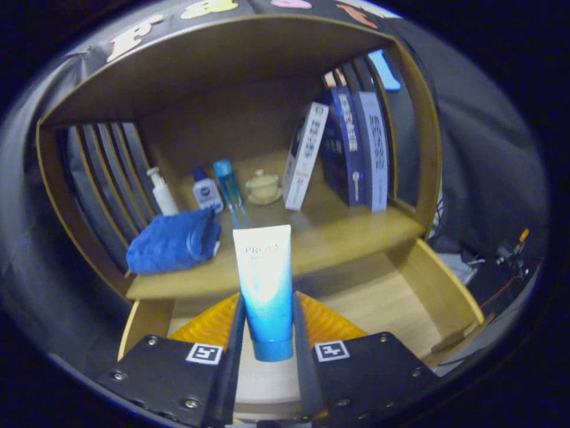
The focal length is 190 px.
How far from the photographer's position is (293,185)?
0.382 m

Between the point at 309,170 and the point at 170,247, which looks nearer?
the point at 170,247

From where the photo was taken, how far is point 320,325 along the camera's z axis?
8.7cm

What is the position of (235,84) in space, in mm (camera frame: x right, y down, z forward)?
(-118, -387, 384)

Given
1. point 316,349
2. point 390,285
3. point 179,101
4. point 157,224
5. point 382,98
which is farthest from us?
point 179,101

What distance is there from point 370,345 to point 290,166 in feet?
1.382

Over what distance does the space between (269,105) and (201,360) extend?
0.547 meters

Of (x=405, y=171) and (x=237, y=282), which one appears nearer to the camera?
(x=237, y=282)

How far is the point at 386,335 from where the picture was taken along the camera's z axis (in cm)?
6.2

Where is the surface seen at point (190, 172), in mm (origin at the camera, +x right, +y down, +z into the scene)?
(-252, -133, 474)

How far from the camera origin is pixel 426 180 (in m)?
0.235

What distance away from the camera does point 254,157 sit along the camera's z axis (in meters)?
0.493

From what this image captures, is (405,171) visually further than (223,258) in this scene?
Yes

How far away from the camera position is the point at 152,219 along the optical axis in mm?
369

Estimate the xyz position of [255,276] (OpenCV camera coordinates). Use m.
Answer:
(-0.018, 0.046, 0.118)

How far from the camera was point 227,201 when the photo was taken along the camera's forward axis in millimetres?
462

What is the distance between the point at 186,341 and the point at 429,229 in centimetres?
35.1

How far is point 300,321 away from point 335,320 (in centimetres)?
2.0

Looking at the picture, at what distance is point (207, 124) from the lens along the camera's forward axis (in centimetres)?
42.5

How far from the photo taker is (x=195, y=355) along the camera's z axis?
0.049 metres

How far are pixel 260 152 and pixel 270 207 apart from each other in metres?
0.178

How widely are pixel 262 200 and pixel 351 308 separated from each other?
0.323m

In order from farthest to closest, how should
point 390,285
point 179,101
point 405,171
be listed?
point 405,171 → point 179,101 → point 390,285
